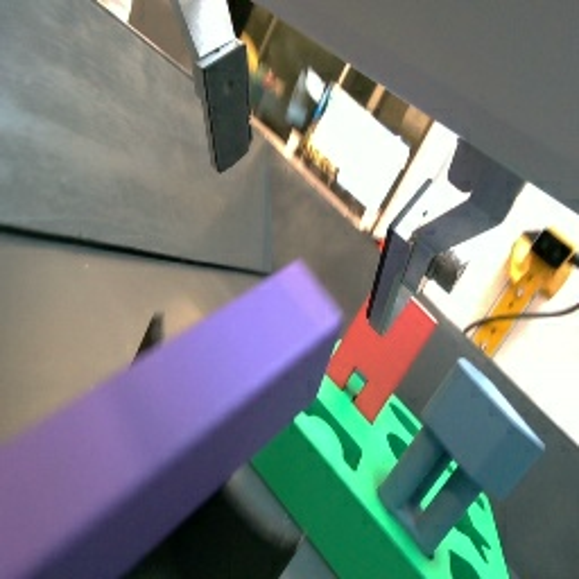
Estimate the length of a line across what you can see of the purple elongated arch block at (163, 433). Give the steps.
Real size ≈ 6.2 cm
Edge pixels: (124, 371), (205, 499)
Size in the image = √((205 - 124)² + (499 - 371)²) = 151 px
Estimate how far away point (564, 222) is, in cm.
54.9
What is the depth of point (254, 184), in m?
0.63
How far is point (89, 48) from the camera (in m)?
0.37
